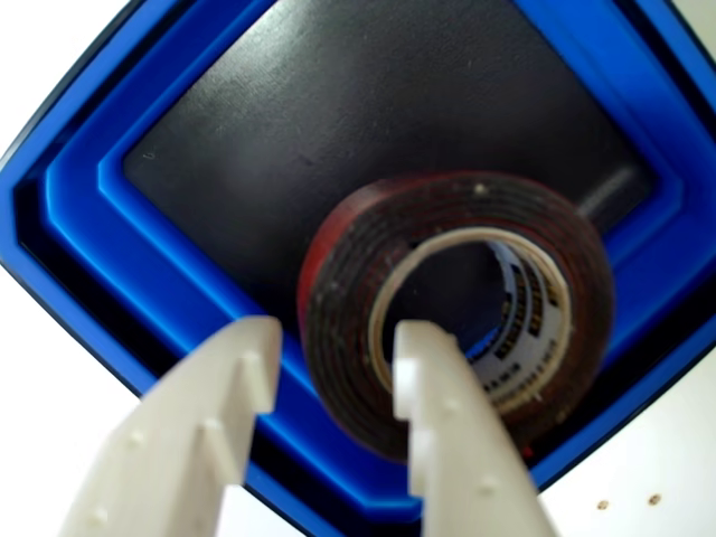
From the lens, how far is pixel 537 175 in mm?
149

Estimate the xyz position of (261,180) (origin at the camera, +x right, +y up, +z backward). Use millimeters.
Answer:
(-48, 48, -149)

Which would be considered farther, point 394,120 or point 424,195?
point 394,120

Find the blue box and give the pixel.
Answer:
(134,257)

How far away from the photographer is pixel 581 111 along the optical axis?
0.143m

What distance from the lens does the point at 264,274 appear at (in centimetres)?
15.7

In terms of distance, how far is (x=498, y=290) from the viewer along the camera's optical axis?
15.6 centimetres

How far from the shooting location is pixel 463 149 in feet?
0.481

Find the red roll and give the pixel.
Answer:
(336, 280)

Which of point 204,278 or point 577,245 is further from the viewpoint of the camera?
point 204,278

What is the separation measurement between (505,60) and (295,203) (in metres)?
0.130

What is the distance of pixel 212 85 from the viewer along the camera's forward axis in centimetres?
14.2

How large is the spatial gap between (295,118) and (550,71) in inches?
5.28

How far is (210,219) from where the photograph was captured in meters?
0.153

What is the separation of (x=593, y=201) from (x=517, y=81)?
0.077m

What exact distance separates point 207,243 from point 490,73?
0.176 m

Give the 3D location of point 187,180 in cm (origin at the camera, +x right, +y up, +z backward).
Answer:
(-8.9, 4.8, -15.0)

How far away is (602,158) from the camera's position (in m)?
0.147
